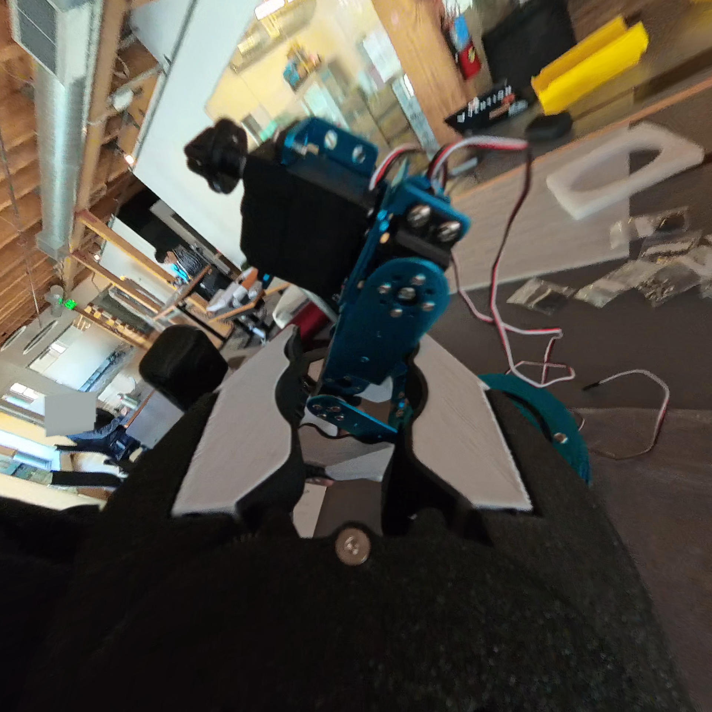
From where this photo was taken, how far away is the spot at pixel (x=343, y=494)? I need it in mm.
363 mm.
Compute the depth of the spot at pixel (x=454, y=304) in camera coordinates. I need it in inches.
17.3 in.
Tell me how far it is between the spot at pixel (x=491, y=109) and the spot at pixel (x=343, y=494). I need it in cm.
171.3 cm.
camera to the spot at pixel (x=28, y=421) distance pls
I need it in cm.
491.9 cm.
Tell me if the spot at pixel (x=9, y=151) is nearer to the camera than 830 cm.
Yes.
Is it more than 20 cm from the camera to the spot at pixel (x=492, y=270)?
Yes.
